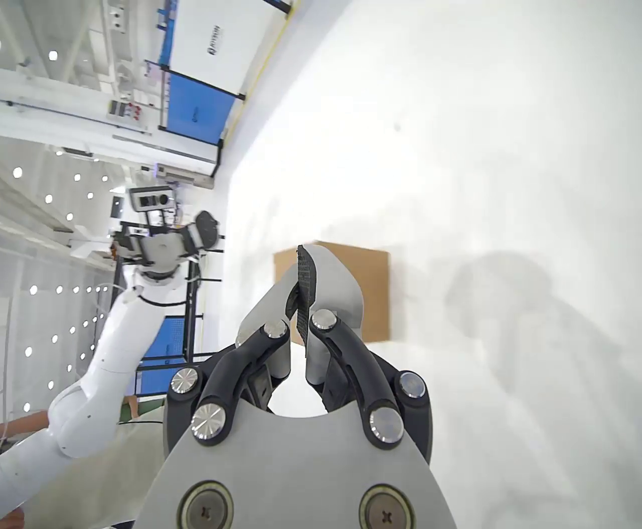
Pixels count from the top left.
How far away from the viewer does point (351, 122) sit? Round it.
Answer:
30 cm
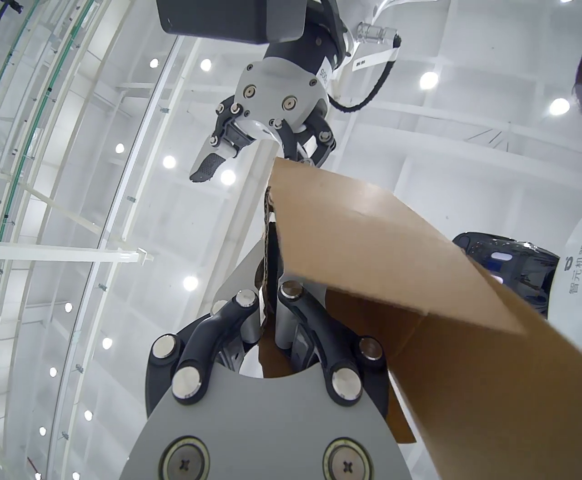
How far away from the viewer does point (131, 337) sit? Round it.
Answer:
383 cm
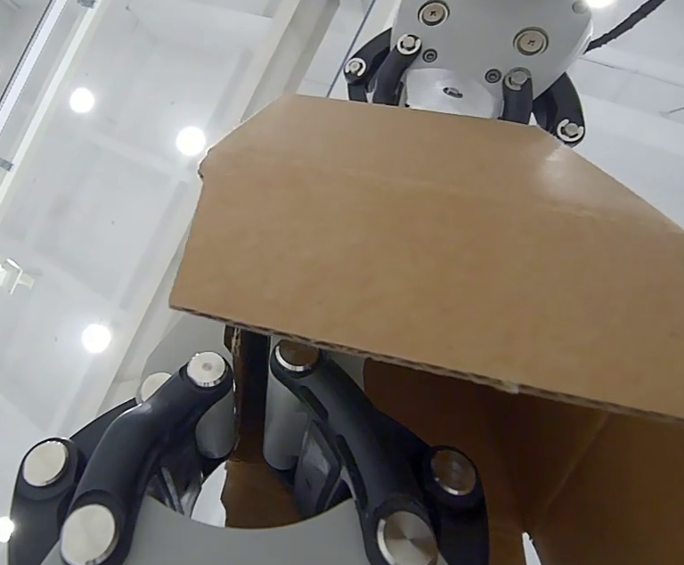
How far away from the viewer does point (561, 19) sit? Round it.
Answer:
16 cm
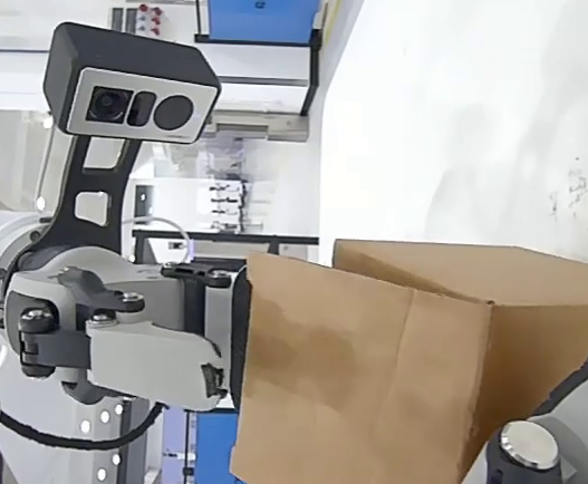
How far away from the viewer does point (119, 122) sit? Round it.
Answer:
22 cm
